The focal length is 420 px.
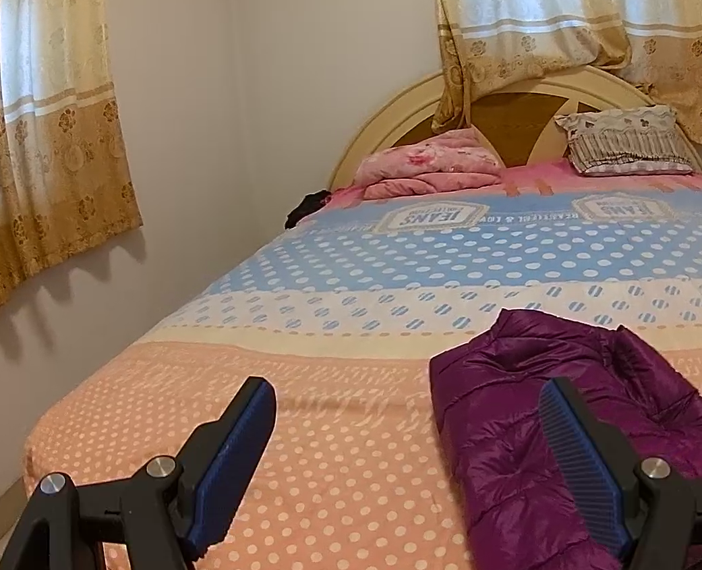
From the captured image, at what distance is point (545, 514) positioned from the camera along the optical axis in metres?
0.222

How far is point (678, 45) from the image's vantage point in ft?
4.129

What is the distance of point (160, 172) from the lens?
5.632ft

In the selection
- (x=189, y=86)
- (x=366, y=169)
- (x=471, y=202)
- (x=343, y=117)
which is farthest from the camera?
(x=343, y=117)

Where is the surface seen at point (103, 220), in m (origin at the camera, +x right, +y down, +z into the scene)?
(-0.978, -0.236, 1.408)

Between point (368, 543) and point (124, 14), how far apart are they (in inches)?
79.91

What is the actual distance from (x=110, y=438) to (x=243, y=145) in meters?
2.056

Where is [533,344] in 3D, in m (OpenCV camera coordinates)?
(0.168, 0.057, 0.359)

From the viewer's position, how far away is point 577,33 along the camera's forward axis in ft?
4.595

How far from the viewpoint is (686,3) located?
1.133m

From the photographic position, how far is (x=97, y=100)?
129.5 centimetres

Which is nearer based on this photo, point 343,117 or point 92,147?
point 92,147

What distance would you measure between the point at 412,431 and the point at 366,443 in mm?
51

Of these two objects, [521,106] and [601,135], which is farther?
[521,106]

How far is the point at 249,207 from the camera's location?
7.681 ft

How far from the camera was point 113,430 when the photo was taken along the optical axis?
1.622ft

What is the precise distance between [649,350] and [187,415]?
0.548 meters

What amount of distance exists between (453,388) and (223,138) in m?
2.098

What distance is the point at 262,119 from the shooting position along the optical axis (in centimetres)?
224.2

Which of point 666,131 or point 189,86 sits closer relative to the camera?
point 666,131

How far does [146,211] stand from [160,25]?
2.971 ft

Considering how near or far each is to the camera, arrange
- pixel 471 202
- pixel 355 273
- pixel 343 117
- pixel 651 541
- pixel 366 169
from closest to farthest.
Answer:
pixel 651 541 < pixel 355 273 < pixel 471 202 < pixel 366 169 < pixel 343 117

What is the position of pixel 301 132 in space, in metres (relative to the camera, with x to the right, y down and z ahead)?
(-0.292, -0.836, 2.188)
